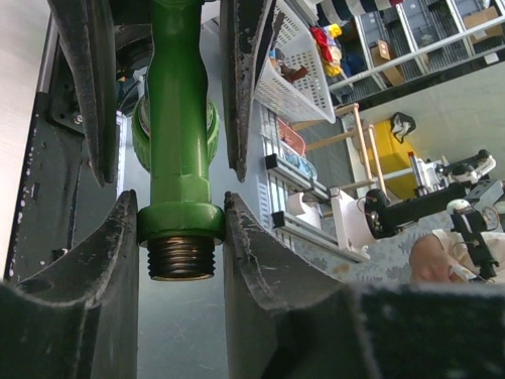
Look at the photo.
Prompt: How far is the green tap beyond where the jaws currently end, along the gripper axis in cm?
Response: 1.4 cm

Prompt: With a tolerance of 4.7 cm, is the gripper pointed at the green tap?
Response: Yep

